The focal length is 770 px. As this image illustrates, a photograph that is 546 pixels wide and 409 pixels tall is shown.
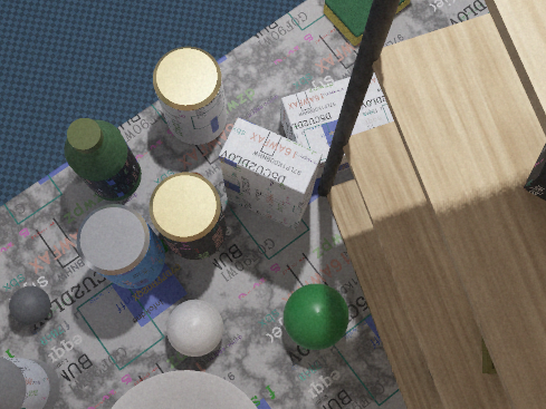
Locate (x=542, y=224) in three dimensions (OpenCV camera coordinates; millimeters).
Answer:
(161, 12, 457)

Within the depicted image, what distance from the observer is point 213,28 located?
65.73 inches

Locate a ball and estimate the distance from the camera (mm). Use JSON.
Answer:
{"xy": [194, 328], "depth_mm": 756}

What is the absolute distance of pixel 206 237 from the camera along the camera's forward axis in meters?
0.726

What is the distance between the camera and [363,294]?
0.821 meters

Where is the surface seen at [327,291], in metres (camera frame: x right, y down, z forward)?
(0.054, 0.086, 0.767)

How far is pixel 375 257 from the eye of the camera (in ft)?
2.699

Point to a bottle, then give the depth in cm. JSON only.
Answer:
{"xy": [102, 158], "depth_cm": 72.4}

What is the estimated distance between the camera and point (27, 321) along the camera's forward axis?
78.2 centimetres

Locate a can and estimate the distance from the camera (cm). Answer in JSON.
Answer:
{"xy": [191, 95], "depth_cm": 73.9}

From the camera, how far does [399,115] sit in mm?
471

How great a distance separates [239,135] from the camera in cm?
67.6

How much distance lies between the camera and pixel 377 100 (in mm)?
799

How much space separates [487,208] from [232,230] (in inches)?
16.32
